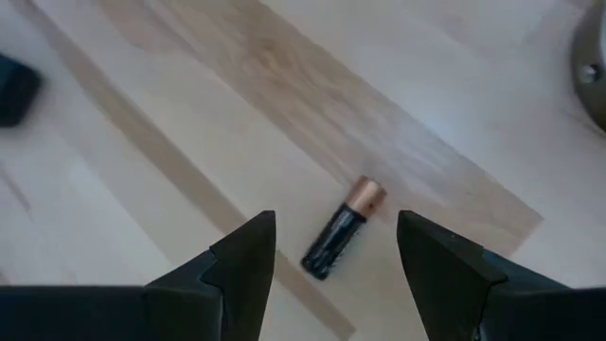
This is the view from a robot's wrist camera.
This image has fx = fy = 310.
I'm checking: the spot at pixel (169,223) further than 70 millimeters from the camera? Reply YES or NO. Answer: YES
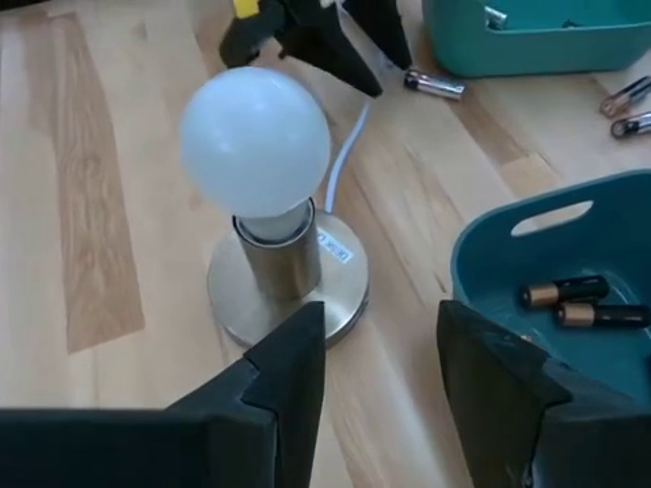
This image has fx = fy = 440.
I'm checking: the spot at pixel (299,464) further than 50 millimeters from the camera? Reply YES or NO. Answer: YES
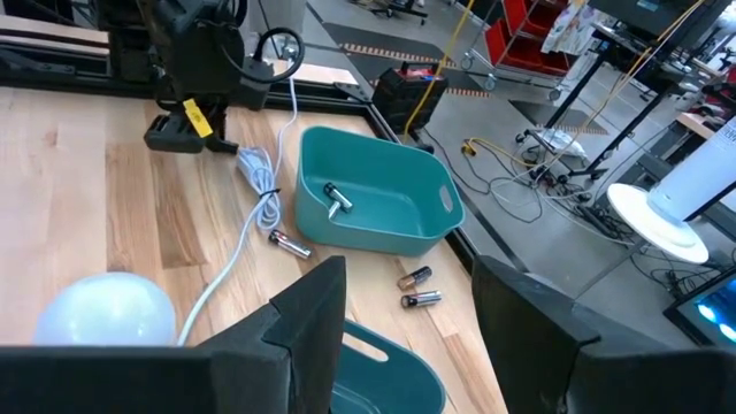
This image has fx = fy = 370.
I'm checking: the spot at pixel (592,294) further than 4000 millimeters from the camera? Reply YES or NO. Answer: NO
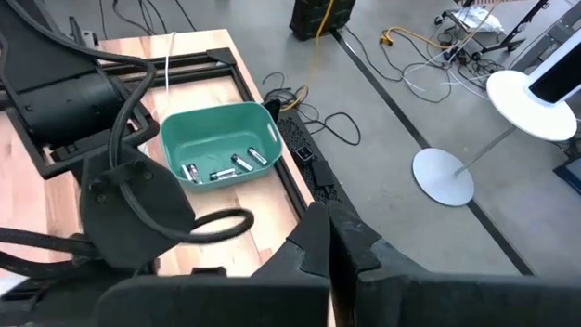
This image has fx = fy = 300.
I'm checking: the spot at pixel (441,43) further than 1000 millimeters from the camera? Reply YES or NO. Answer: YES
